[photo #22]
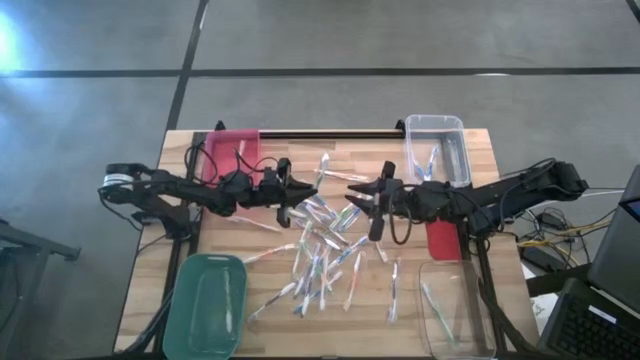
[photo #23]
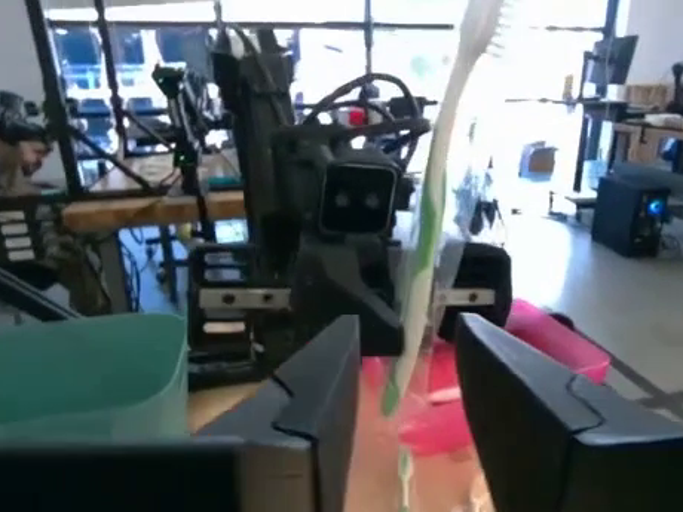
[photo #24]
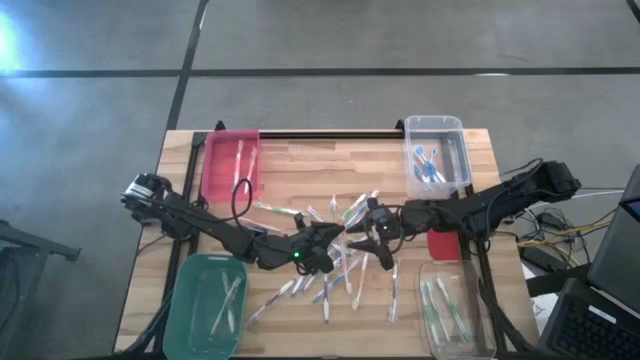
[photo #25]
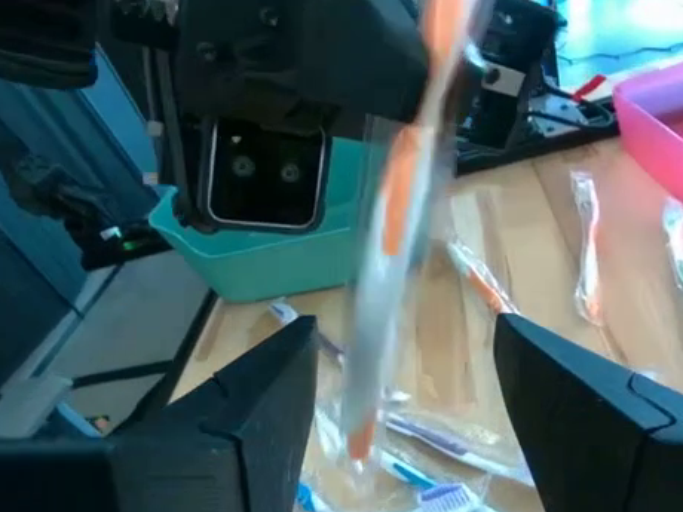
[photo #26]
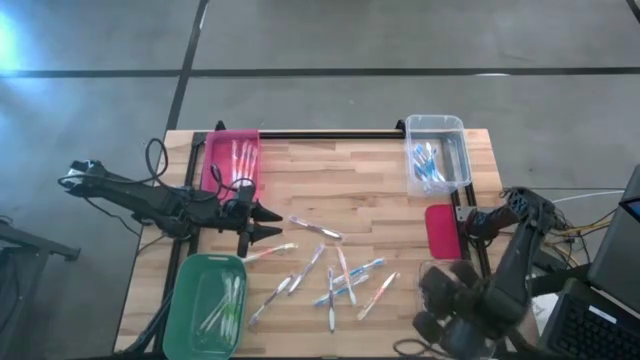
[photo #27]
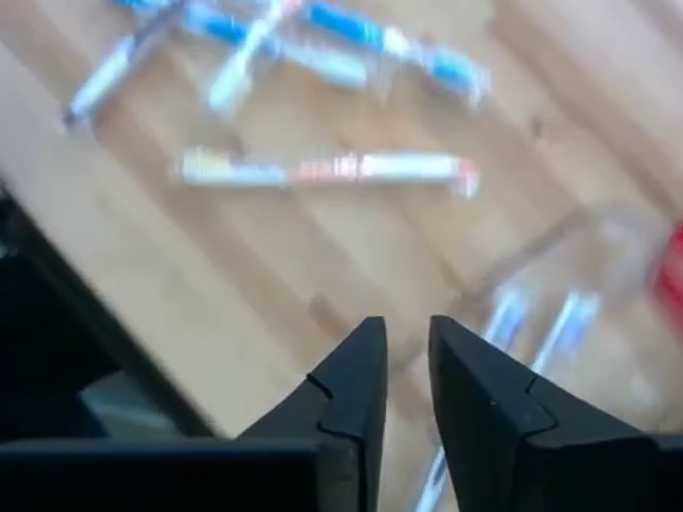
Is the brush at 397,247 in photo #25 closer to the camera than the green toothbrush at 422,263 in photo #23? yes
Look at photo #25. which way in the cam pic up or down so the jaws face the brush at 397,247 up
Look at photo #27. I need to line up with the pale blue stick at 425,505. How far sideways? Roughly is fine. 1 inch to the right
